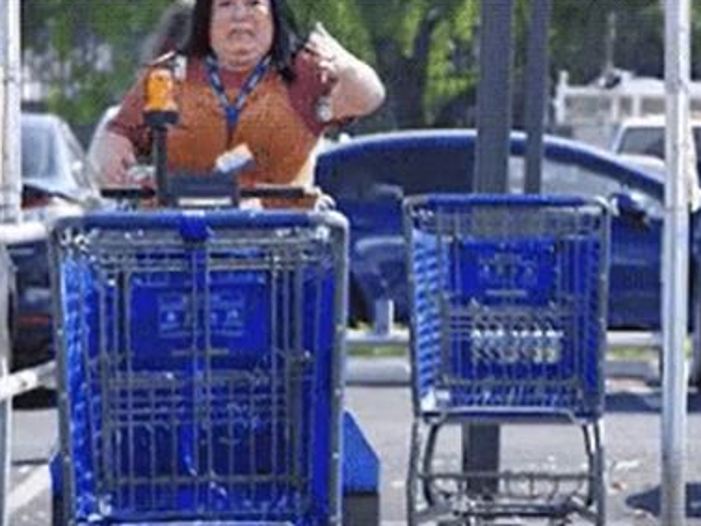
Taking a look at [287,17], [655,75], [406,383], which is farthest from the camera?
[655,75]

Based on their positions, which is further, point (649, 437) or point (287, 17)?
point (649, 437)

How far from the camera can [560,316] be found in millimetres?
12814

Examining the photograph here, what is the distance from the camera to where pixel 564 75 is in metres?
37.3

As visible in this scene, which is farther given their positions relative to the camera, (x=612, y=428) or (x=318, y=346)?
(x=612, y=428)

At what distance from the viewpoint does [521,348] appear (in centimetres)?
1280

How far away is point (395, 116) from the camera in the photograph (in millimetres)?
23865

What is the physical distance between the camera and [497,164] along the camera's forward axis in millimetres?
13816

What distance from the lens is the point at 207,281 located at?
31.6 ft

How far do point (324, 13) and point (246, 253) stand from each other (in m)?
8.83

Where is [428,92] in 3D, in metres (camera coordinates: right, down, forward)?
(0.45, -1.00, 25.13)

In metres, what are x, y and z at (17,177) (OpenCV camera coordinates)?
(-0.92, -0.24, 11.94)

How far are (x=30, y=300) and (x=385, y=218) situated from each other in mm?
2671

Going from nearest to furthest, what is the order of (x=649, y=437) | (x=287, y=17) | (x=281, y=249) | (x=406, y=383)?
1. (x=281, y=249)
2. (x=287, y=17)
3. (x=649, y=437)
4. (x=406, y=383)

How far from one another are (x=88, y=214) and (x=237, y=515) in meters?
0.79

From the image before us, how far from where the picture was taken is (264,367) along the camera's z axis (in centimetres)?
970

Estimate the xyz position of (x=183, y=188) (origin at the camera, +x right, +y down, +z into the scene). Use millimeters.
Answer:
(-403, -179, 10398)

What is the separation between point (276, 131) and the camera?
11.7 metres

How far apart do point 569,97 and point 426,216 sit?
1400 inches

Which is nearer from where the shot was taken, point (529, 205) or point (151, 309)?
point (151, 309)

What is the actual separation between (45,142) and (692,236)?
3836 mm

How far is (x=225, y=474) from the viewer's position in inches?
384

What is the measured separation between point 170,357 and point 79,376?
0.21m
